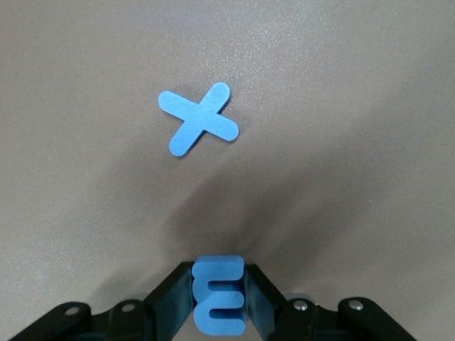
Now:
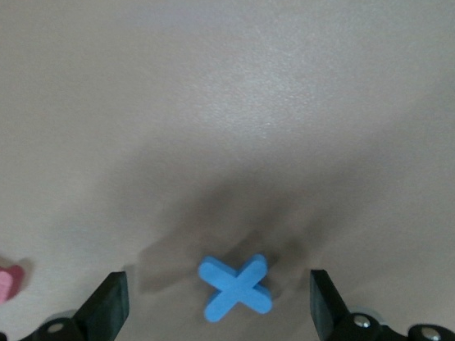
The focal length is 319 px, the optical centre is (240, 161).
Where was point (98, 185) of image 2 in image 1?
[45, 26]
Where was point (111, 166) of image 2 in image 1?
[56, 4]
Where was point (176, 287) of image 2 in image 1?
[139, 130]
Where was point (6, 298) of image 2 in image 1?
out of view
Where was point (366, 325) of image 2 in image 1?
on the gripper
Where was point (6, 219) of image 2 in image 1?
out of view
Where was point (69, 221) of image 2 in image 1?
[18, 70]
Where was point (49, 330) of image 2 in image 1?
on the gripper
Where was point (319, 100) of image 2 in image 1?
out of view
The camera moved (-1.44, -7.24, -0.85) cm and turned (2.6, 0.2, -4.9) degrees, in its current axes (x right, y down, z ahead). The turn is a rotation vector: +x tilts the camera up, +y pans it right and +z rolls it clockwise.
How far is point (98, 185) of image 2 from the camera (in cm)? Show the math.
In image 1: (45, 26)
Lens distortion: small
Without the rotation = (45, 26) rotated by (-2.6, -0.2, 4.9) degrees = (59, 27)
Parallax in y = 27 - 185 = -158 px
Pixels from centre = 27 - 161 = -134 px
Depth = (focal length · move down - pixels from centre · move ahead) / parallax = (319 · (-7.24) - (-134) · (-0.85)) / (-158) = (-2309.56 - 113.9) / (-158) = -2423.46 / (-158) = 15.3 cm
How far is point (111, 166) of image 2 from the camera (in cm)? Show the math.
In image 1: (56, 4)
Lens distortion: small
Without the rotation = (56, 4) rotated by (-2.6, -0.2, 4.9) degrees = (72, 7)
Parallax in y = 7 - 166 = -159 px
Pixels from centre = 7 - 161 = -154 px
Depth = (focal length · move down - pixels from centre · move ahead) / parallax = (319 · (-7.24) - (-154) · (-0.85)) / (-159) = (-2309.56 - 130.9) / (-159) = -2440.46 / (-159) = 15.3 cm
